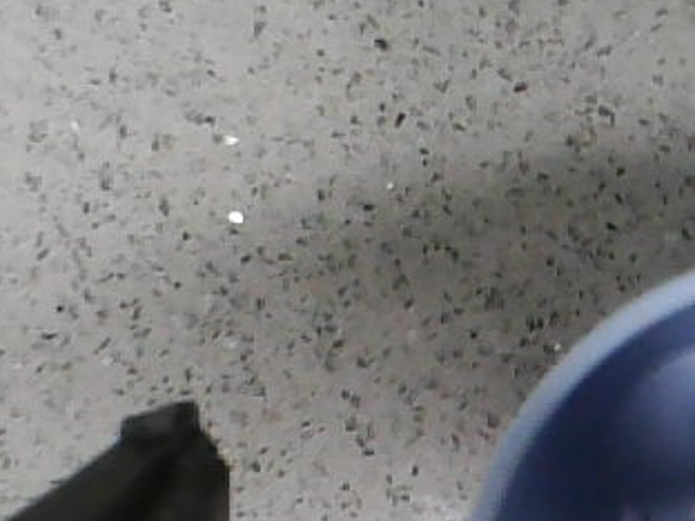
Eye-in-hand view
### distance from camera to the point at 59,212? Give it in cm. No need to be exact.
~24cm.

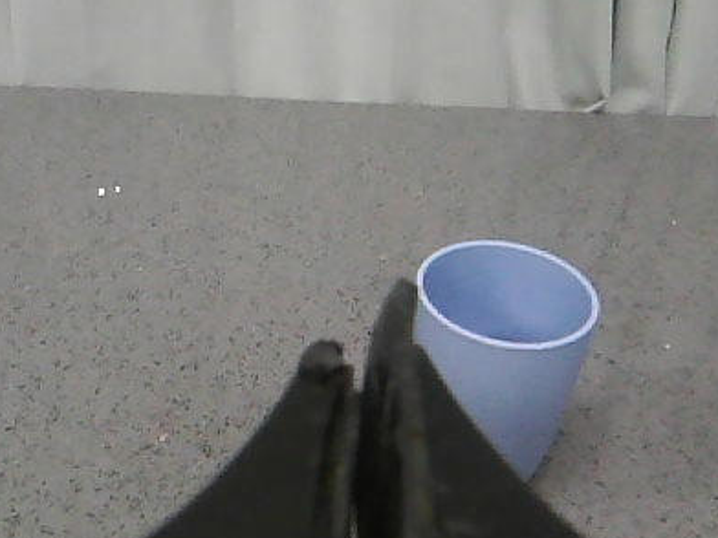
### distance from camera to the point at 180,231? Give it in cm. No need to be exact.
~61cm.

